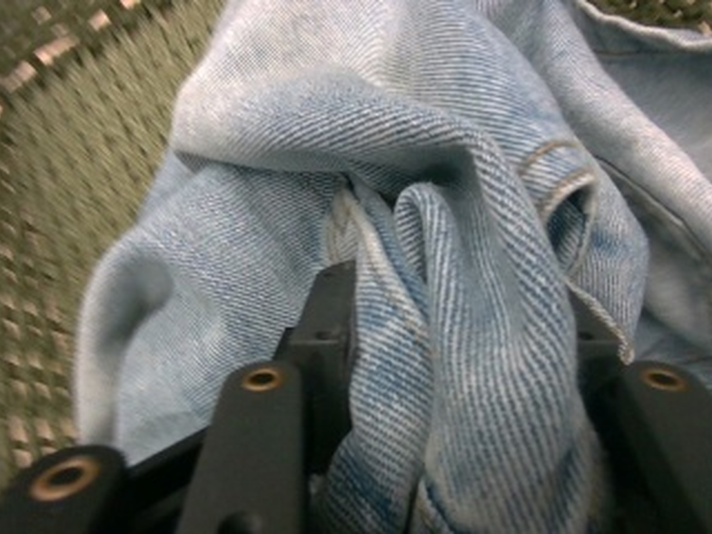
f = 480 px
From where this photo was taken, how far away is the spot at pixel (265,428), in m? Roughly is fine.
about 0.06 m
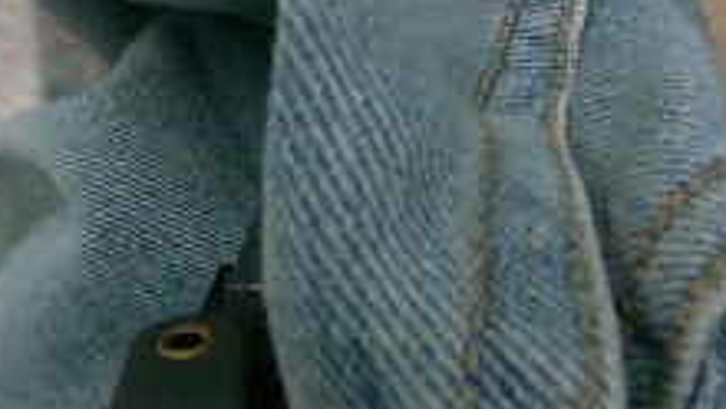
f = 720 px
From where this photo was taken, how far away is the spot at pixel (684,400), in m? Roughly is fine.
about 0.07 m
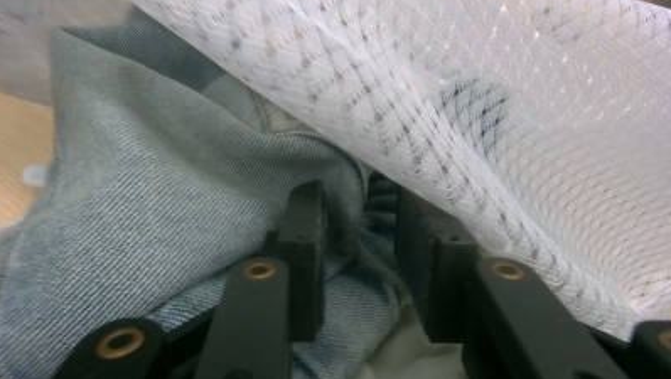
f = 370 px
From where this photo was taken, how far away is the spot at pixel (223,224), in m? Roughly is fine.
about 0.08 m
